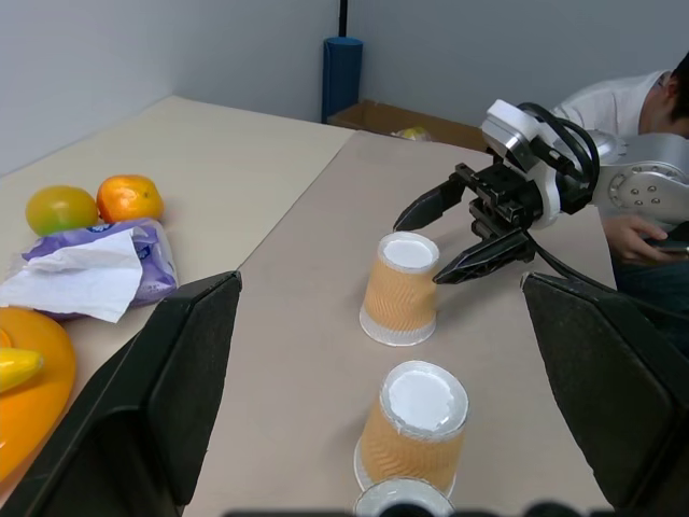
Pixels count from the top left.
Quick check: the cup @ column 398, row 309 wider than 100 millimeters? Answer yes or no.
No.

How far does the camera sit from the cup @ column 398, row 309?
About 365 millimeters.

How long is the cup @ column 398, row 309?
About 101 millimeters.

